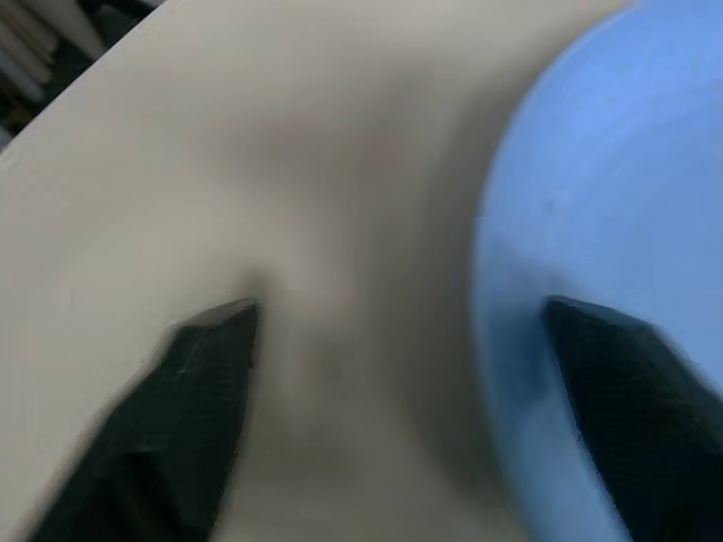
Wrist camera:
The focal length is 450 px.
The scene depth at the spot at (293, 384) is 9.8 cm.
The spot at (293, 384) lies at a distance from the spot at (533, 119) of about 8.6 cm.
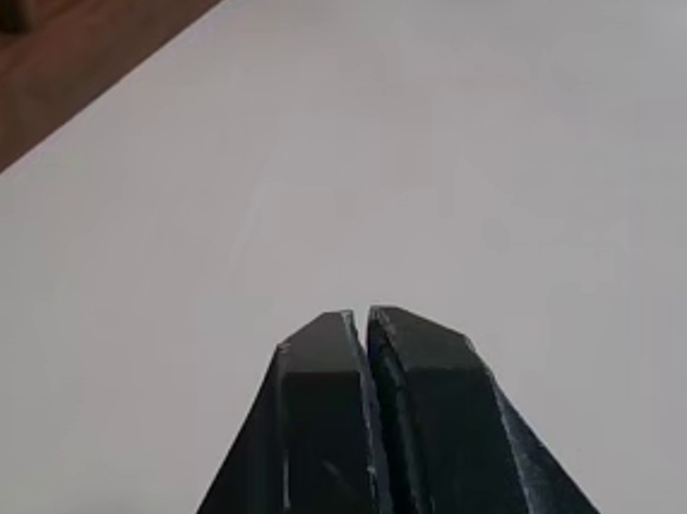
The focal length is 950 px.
The scene depth at the spot at (464, 426) is 7.5 cm.
The spot at (1, 399) lies at a distance from the spot at (142, 378) of about 2.2 cm.
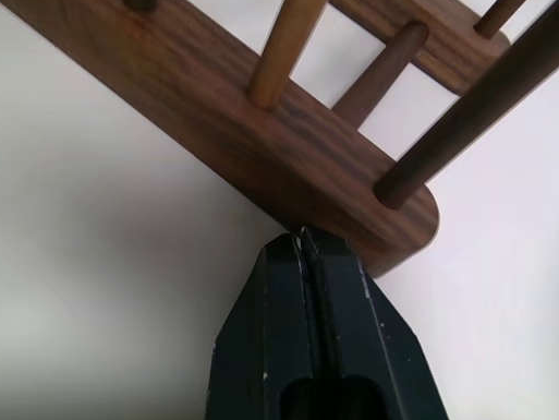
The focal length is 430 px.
The scene depth at the spot at (152, 277) is 9.1 cm.
The spot at (313, 186) lies at a distance from the spot at (8, 418) of about 7.1 cm.
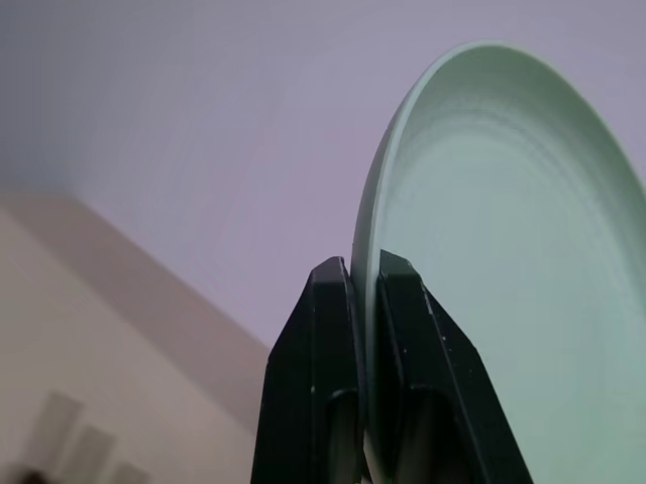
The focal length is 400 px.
The scene depth at the spot at (410, 246) is 12.4 cm.
The spot at (493, 156) lies at a distance from the spot at (377, 266) of about 10.4 cm.
